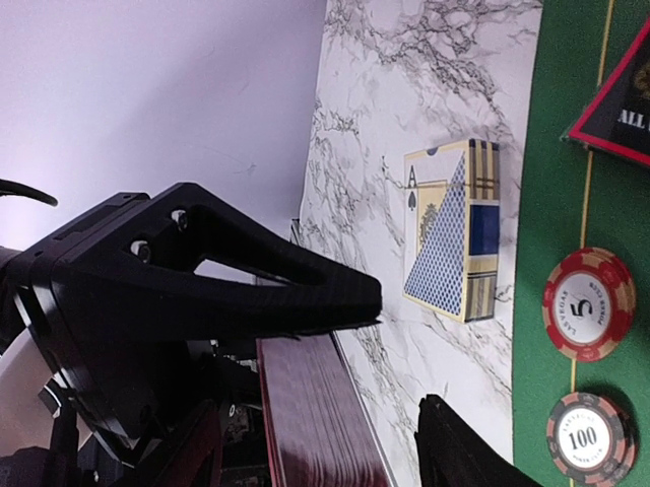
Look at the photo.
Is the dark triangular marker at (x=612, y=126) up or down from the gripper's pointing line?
up

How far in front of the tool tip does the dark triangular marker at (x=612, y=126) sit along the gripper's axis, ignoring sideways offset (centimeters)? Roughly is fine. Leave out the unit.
3

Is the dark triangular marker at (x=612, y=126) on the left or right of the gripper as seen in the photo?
right

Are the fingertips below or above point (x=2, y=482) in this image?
above

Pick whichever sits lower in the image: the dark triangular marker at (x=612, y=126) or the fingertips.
the fingertips

